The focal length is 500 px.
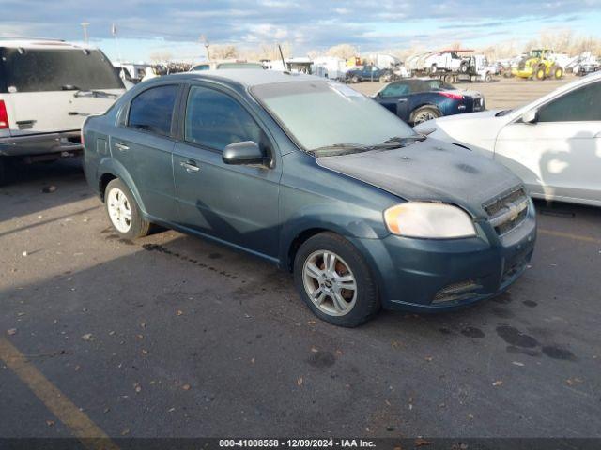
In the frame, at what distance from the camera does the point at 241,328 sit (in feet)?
11.4

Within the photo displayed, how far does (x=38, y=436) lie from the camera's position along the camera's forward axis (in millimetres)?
2512

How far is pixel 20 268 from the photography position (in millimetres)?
4637

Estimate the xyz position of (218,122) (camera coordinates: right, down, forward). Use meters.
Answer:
(-0.66, -0.83, 4.01)

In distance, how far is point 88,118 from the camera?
5.43m

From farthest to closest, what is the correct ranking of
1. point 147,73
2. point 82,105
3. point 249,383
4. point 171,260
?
point 147,73
point 82,105
point 171,260
point 249,383

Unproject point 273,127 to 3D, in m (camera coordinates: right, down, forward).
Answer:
(-0.20, -0.72, 3.65)

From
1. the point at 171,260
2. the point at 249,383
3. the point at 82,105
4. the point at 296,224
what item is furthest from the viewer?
the point at 82,105

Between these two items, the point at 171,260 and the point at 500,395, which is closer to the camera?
the point at 500,395

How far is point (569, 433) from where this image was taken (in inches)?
96.4

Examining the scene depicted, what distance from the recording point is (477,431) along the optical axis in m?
2.48

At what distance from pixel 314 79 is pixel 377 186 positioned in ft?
5.97

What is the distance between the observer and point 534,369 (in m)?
2.96

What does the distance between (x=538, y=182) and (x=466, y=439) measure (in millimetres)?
4153

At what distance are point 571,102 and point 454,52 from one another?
39.6m

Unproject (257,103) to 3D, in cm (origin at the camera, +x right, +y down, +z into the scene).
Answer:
(-32, -92, 376)

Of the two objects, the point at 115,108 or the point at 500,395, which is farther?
the point at 115,108

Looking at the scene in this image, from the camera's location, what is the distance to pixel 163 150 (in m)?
4.34

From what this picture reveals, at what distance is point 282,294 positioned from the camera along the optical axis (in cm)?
396

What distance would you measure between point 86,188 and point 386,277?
587 centimetres

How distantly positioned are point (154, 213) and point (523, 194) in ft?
10.6

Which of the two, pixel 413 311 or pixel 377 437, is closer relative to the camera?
pixel 377 437

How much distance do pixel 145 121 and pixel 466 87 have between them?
33119mm
